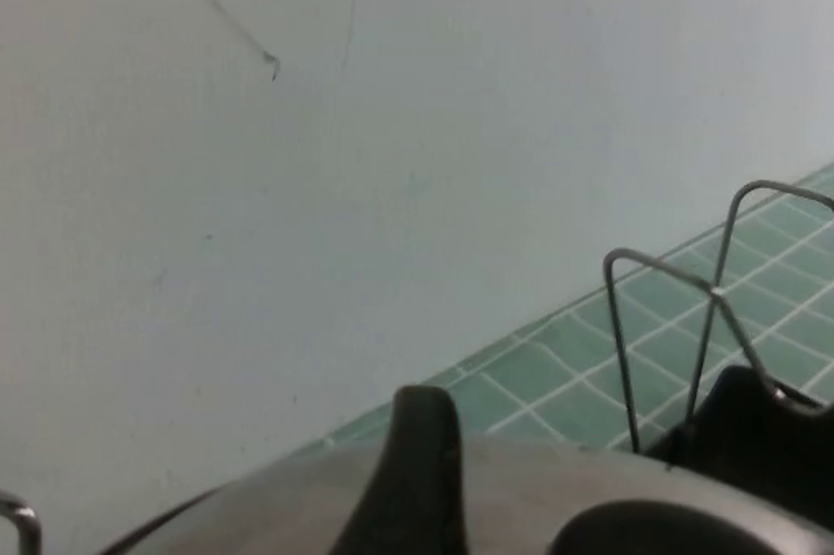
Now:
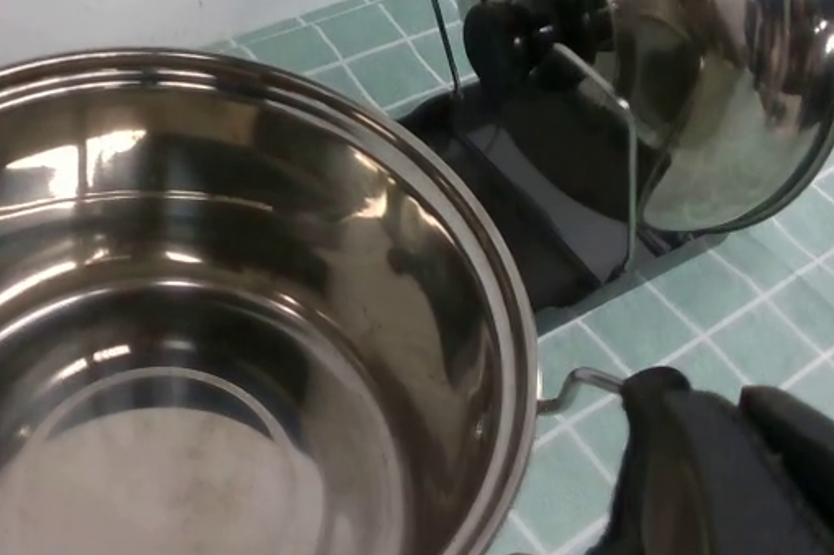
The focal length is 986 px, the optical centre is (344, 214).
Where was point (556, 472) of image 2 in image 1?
out of view
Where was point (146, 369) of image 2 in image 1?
out of view
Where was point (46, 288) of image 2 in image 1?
out of view
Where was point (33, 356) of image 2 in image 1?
out of view
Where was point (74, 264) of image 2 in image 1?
out of view
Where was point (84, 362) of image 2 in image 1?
out of view
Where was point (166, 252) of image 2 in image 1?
out of view
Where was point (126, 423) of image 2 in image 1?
out of view
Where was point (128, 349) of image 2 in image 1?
out of view
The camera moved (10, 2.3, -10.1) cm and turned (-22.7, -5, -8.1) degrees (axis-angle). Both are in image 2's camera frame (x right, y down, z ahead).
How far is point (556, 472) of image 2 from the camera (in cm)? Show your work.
Same point in image 1: out of view, so can't triangulate
Depth by eye ≈ 43.7 cm
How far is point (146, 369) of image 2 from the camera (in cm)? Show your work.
Same point in image 1: out of view, so can't triangulate
Depth by eye ≈ 43.8 cm
